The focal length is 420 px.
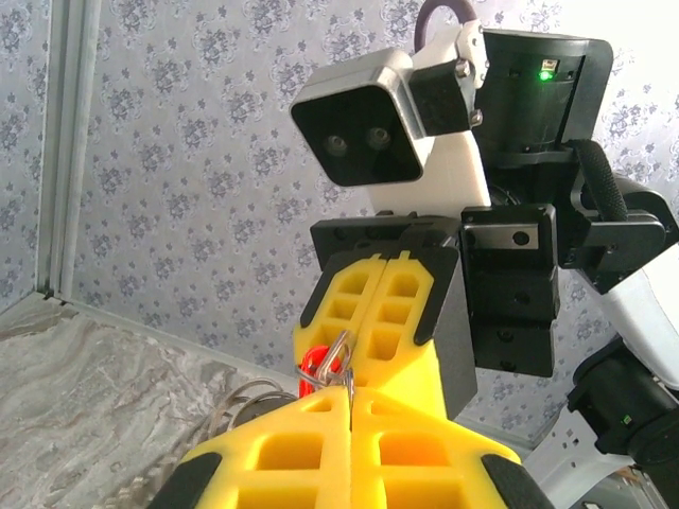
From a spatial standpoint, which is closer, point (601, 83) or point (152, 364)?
point (601, 83)

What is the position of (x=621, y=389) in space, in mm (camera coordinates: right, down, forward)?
(261, 127, 388)

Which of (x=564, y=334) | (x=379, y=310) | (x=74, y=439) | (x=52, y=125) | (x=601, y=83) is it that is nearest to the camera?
(x=379, y=310)

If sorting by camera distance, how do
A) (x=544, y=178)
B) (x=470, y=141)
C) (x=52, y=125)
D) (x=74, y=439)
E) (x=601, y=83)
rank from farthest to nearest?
1. (x=52, y=125)
2. (x=74, y=439)
3. (x=544, y=178)
4. (x=601, y=83)
5. (x=470, y=141)

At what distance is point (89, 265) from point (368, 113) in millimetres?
790

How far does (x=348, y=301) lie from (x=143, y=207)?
66.1 cm

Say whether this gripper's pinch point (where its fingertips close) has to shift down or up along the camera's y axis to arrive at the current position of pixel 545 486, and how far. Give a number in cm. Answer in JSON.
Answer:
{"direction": "down", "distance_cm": 21.5}

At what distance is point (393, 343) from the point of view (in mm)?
130

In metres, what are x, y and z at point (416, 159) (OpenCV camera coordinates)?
(0.025, -0.033, 0.146)

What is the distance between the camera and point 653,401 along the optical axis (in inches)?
14.54

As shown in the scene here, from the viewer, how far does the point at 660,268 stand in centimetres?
27.1

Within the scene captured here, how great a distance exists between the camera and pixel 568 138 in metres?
0.220

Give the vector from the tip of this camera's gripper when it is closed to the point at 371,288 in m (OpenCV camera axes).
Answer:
(0.008, -0.023, 0.053)

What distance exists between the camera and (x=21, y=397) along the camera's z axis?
0.561m

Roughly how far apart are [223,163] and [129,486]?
0.466m

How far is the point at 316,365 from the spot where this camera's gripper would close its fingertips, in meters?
0.032

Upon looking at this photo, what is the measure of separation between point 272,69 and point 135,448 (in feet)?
1.837

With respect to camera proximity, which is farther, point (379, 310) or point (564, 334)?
point (564, 334)

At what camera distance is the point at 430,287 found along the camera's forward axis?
0.136 metres

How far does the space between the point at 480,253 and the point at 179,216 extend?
639 mm

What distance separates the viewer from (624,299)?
0.922ft

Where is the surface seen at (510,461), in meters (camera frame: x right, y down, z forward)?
(0.025, 0.031, 0.062)

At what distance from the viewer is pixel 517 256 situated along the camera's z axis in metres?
0.161

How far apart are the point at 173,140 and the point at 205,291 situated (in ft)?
0.906

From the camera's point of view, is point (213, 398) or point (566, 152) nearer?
point (566, 152)

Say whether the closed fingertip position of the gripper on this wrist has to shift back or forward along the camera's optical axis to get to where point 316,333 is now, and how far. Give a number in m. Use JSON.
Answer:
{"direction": "forward", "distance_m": 0.049}

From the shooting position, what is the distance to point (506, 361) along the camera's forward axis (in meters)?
0.171
